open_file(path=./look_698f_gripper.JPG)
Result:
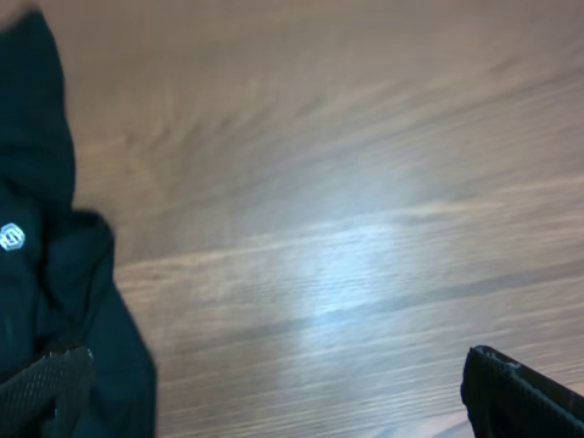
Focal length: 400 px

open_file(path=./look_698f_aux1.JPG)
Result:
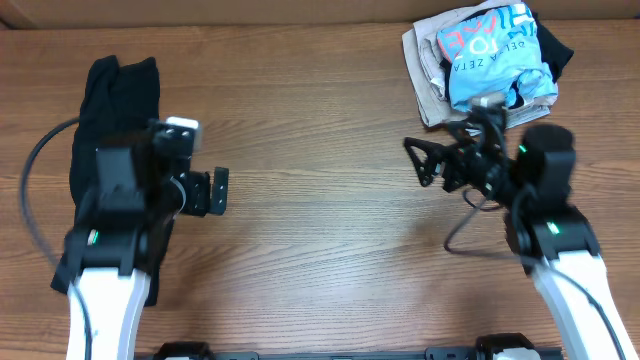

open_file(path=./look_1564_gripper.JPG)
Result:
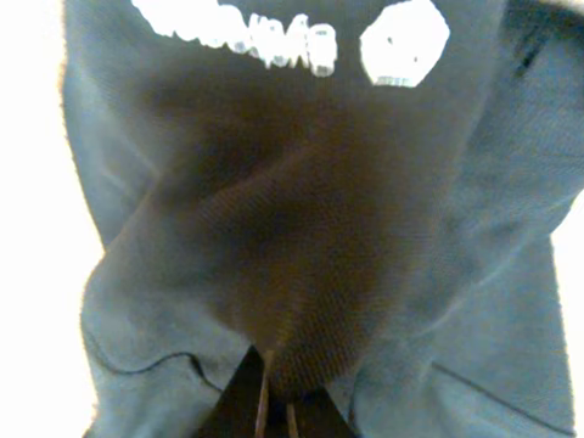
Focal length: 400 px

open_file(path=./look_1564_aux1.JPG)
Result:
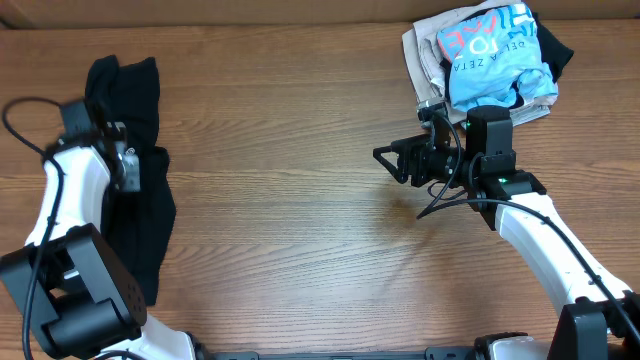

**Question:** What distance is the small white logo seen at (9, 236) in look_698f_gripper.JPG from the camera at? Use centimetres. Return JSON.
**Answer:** {"estimate_cm": 28.7}

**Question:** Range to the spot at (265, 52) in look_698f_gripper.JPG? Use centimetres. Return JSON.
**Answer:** {"estimate_cm": 38.3}

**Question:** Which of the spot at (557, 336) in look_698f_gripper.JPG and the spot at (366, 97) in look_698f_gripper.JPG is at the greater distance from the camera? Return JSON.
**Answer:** {"estimate": "spot at (366, 97) in look_698f_gripper.JPG"}

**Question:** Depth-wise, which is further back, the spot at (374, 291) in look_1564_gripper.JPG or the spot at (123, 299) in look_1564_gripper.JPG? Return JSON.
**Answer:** {"estimate": "spot at (123, 299) in look_1564_gripper.JPG"}

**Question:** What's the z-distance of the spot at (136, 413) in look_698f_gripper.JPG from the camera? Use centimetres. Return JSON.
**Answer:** {"estimate_cm": 29.2}

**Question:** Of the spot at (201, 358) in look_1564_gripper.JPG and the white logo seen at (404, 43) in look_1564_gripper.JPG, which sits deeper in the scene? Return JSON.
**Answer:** {"estimate": "spot at (201, 358) in look_1564_gripper.JPG"}

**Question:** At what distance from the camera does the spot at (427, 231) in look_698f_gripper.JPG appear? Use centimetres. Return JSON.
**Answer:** {"estimate_cm": 33.6}

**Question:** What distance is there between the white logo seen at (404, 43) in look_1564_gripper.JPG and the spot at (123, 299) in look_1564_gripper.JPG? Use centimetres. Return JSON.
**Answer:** {"estimate_cm": 12.3}

